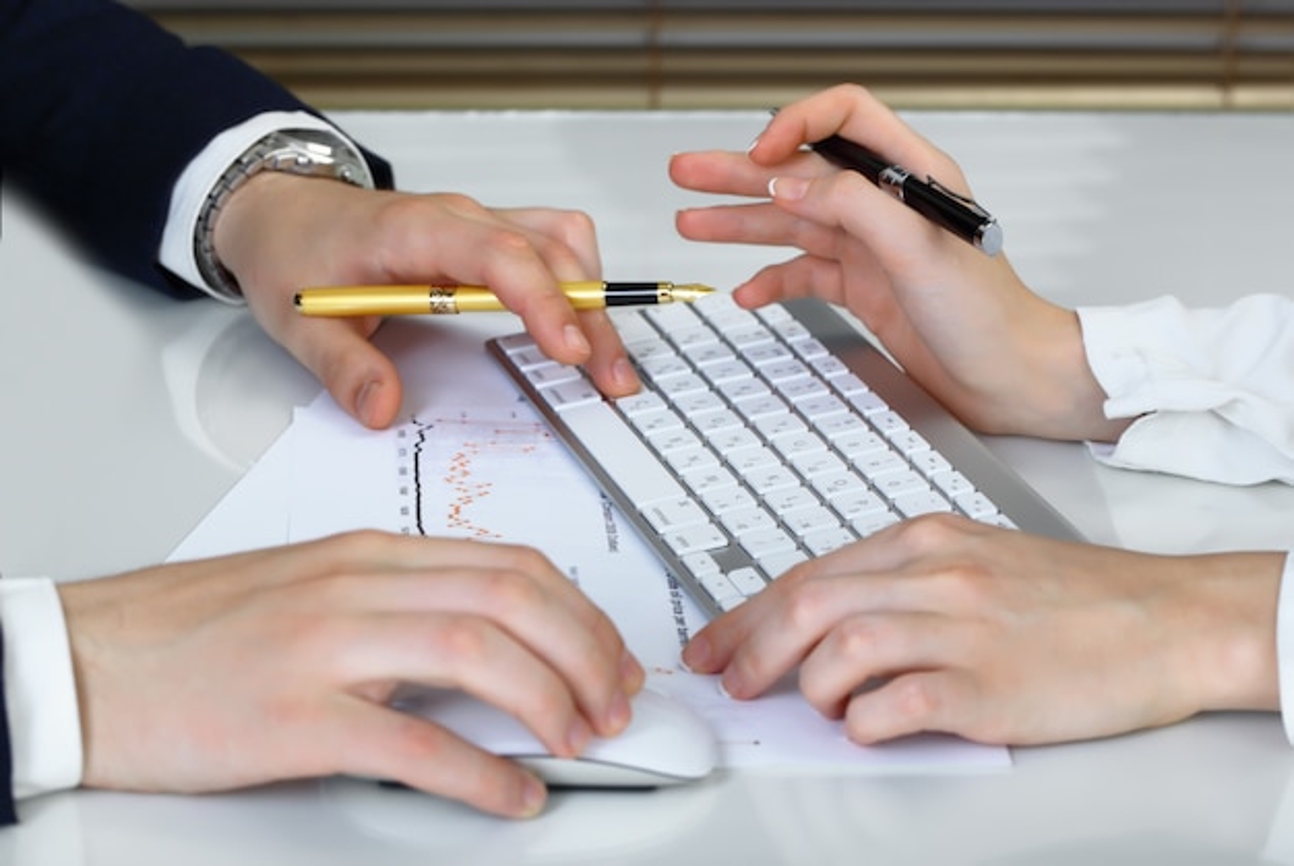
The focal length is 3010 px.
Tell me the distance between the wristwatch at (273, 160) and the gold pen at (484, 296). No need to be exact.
My estimate is 144 mm.

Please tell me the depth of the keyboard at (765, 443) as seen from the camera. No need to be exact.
Somewhere near 953 mm.

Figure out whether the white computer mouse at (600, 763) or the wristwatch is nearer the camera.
The white computer mouse, I think.

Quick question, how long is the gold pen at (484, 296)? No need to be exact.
Looks like 139 mm.

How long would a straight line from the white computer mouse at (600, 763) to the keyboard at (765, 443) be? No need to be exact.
Approximately 180 mm.

